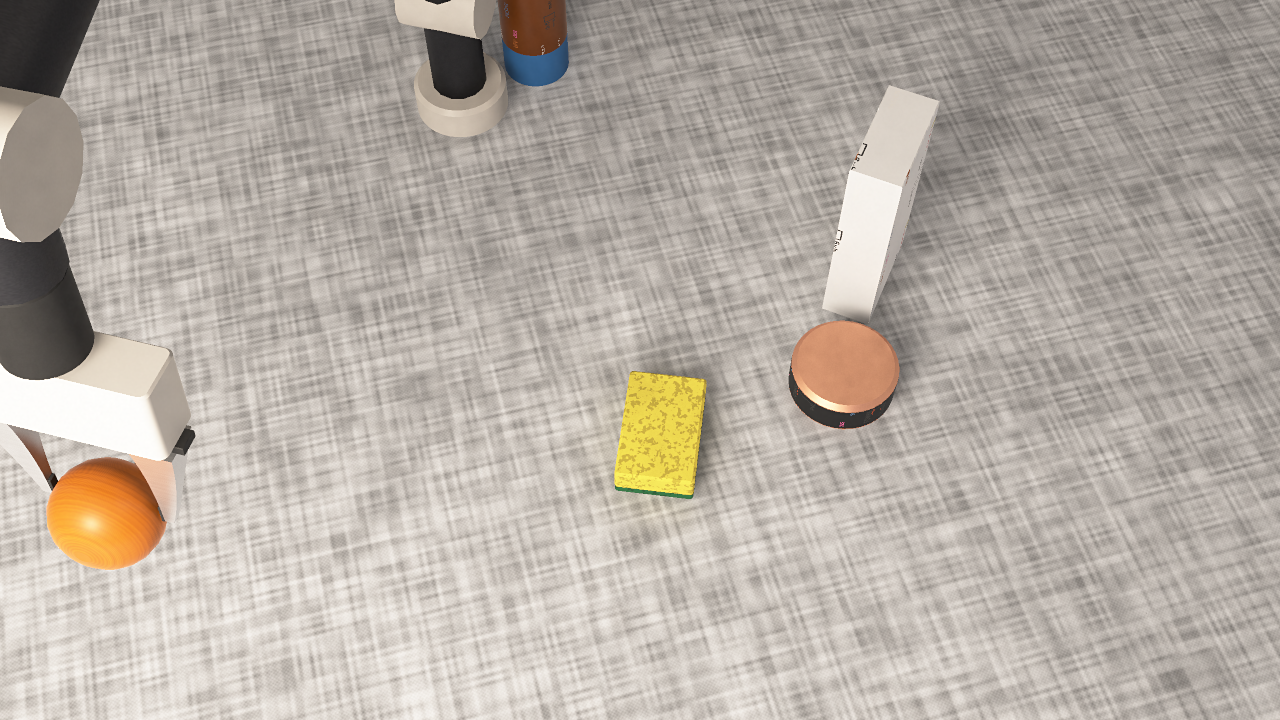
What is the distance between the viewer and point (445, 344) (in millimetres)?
1182

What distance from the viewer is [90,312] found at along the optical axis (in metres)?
1.197

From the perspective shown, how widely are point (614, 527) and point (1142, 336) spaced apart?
1.533 ft

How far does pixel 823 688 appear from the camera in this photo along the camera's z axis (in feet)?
3.379

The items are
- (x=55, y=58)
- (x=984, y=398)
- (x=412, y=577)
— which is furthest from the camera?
(x=984, y=398)

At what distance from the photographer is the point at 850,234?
1.107 m

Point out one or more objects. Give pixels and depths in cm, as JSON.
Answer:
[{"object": "sponge", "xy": [660, 435], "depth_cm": 110.6}, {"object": "can", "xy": [843, 374], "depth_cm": 112.7}]

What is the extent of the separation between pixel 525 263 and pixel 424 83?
0.199 m

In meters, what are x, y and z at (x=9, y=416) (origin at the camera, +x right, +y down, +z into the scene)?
(-0.321, 0.029, 0.734)

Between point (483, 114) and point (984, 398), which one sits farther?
point (483, 114)

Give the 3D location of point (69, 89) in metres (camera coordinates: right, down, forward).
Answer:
(-0.525, -0.249, 1.327)

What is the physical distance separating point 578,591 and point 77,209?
0.568 m

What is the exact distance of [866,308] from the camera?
1.175 m

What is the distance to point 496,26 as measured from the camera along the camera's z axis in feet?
4.497

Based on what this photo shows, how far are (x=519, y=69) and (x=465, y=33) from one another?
0.129 m

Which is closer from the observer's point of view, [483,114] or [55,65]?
[55,65]

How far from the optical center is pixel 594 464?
3.688ft

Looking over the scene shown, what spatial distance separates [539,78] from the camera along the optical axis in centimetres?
132.2
